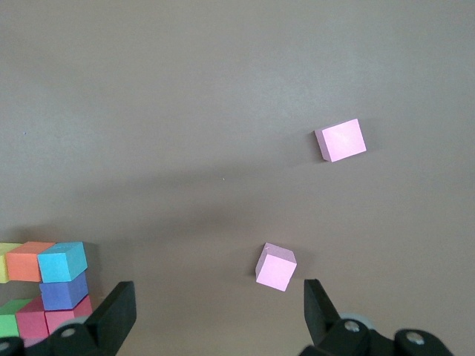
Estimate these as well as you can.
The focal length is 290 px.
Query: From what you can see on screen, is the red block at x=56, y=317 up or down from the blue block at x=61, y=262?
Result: Down.
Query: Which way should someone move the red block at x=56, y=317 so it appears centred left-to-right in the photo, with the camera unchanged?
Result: Right.
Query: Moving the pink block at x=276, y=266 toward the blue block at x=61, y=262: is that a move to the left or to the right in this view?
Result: Left.
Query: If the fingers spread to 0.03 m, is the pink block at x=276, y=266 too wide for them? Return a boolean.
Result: True
